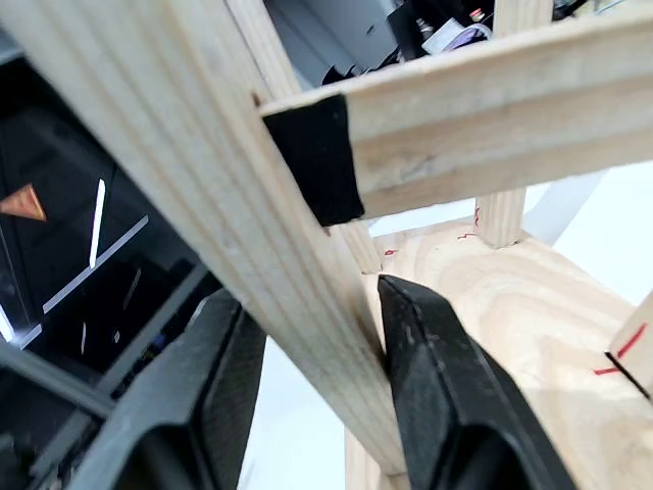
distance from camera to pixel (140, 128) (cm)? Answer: 4.8 centimetres.
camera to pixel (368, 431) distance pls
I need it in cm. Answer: Its depth is about 10.1 centimetres.
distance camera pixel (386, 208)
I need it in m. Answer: Roughly 0.065 metres.
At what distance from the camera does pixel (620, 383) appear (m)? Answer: Around 0.112 metres.
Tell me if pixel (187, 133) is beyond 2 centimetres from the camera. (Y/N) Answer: Y
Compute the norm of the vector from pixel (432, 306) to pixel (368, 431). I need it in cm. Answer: 5.4 centimetres or so.
